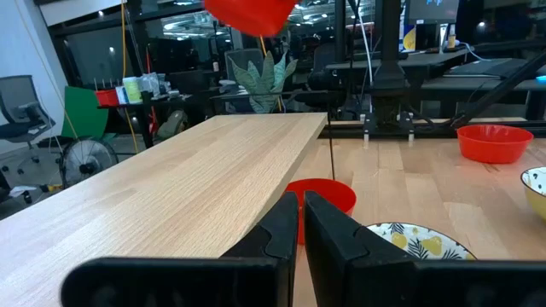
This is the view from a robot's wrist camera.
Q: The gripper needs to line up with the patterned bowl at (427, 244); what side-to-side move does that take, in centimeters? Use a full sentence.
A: The sideways correction needed to align the end effector with the patterned bowl at (427, 244) is 14.9 centimetres right.
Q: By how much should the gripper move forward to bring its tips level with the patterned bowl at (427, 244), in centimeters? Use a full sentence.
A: The forward distance from the fingertips along the gripper's axis to the patterned bowl at (427, 244) is 14.3 centimetres.
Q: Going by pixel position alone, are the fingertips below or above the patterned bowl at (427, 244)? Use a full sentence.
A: The fingertips appear above the patterned bowl at (427, 244) in the camera image.
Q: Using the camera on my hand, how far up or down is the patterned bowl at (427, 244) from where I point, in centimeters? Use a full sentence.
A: For the arm to point straight at the patterned bowl at (427, 244), its up/down shift in the gripper's own frame is 13.0 centimetres down.
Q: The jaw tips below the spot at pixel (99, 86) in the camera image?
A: Yes.
